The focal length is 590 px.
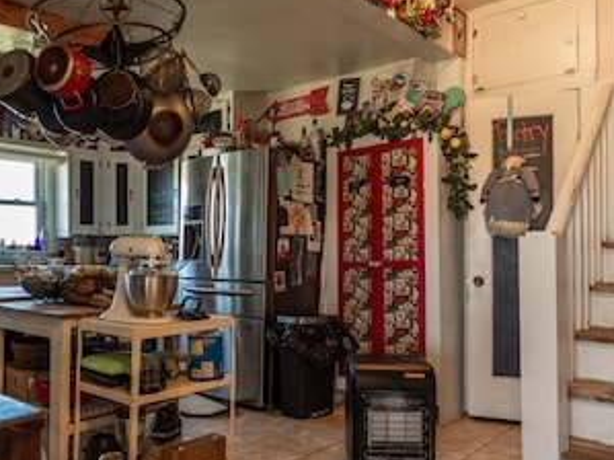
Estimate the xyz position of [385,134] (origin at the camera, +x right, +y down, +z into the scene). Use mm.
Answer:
(515, -661, 4242)

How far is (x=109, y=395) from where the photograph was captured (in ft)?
7.84

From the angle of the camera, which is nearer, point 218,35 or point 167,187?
point 218,35

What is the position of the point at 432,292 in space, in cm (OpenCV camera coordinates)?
(81, 42, 407)

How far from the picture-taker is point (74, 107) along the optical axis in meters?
2.58

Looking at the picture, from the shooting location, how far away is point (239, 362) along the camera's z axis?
4303 millimetres

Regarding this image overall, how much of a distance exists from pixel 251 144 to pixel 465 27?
66.3 inches

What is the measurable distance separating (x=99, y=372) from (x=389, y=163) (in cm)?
258

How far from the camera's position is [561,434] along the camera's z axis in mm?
2779

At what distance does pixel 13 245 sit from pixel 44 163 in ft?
2.98

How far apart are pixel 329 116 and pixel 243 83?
77 cm

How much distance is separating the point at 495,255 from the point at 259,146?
1793mm

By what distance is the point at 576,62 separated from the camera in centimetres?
391

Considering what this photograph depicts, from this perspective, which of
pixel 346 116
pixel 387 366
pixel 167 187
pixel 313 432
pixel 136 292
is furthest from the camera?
pixel 167 187

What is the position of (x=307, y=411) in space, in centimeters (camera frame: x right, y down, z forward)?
(-2, 124, 401)

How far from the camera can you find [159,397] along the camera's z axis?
7.94 ft

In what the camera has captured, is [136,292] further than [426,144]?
No

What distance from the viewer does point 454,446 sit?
353cm

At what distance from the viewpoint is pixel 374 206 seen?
14.3 ft

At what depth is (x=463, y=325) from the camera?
14.1ft

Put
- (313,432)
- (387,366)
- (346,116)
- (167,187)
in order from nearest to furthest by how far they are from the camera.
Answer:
(387,366) → (313,432) → (346,116) → (167,187)

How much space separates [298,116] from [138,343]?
3.09m

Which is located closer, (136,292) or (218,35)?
(136,292)
